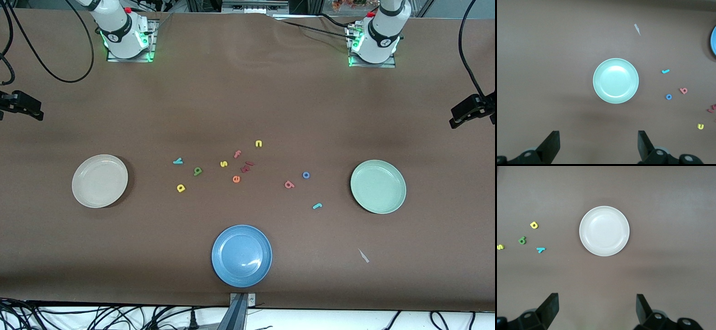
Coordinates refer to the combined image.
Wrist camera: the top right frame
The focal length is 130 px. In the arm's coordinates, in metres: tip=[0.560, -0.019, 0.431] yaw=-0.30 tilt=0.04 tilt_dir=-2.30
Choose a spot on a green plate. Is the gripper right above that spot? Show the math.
Green plate: at (615, 81)
Where the gripper would land: (607, 85)
Offset right in the picture ≈ 0.040 m
Offset up in the picture ≈ 0.017 m
Picture right, in the arm's axes = (cos(yaw), sin(yaw)) = (cos(-0.30), sin(-0.30)) = (0.955, -0.296)
Picture up, in the arm's axes = (-sin(yaw), cos(yaw)) = (0.296, 0.955)
Move = offset right · picture right + offset up · picture up = 0.040 · (0.955, -0.296) + 0.017 · (0.296, 0.955) = (0.043, 0.004) m
Goal = tip + move = (0.560, -0.019) + (0.043, 0.004) = (0.603, -0.015) m
Distance to move = √(0.043² + 0.004²) = 0.043 m
Lined up (within 0.02 m)? 0.043 ≥ 0.02, so no
